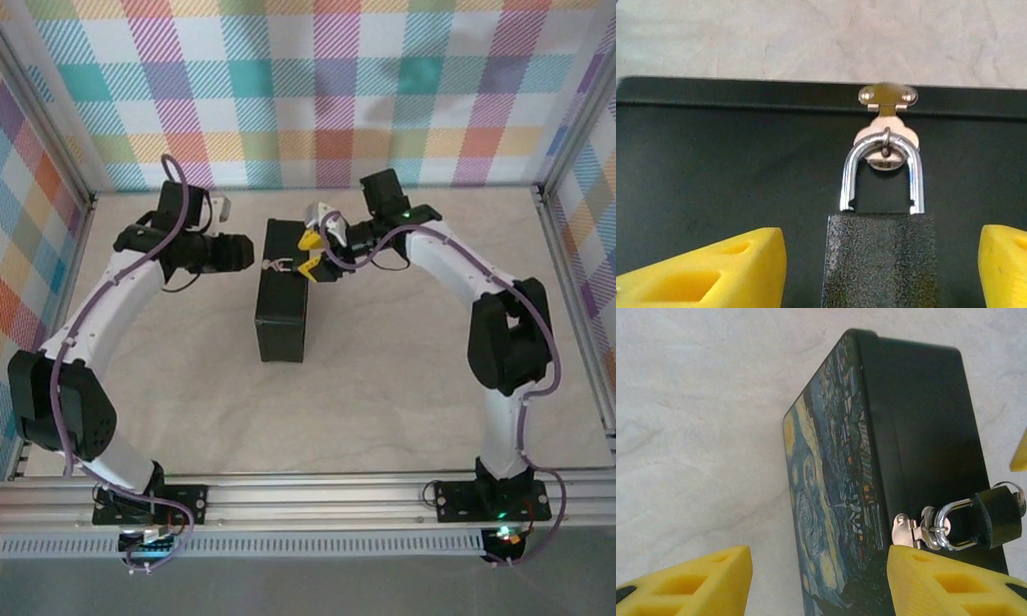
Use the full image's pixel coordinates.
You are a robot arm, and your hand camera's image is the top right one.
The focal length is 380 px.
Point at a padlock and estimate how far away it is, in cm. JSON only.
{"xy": [882, 263], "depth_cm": 10.0}
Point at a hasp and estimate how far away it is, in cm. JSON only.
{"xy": [888, 96], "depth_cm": 14.5}
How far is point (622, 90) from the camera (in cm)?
15.4
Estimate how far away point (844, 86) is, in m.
0.15
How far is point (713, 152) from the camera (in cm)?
13.7
